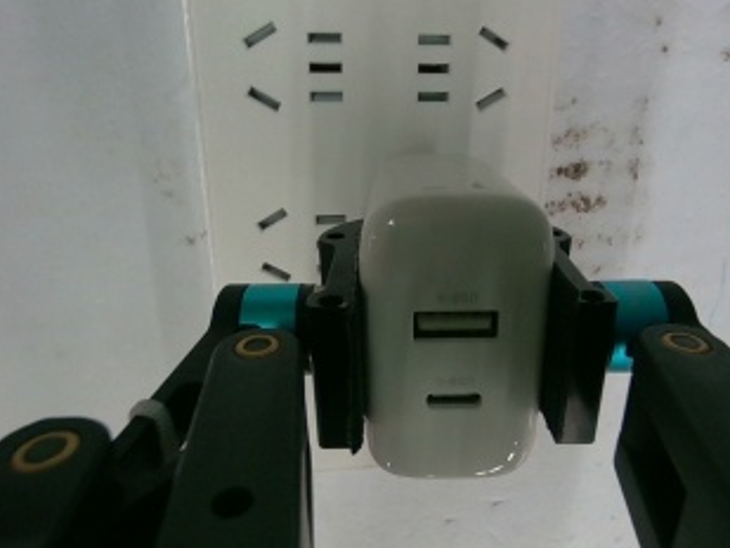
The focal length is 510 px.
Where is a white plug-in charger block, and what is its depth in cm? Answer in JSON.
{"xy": [457, 237], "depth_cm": 8.4}
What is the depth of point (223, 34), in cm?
11.3
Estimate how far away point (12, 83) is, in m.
0.14
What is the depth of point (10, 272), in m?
0.15
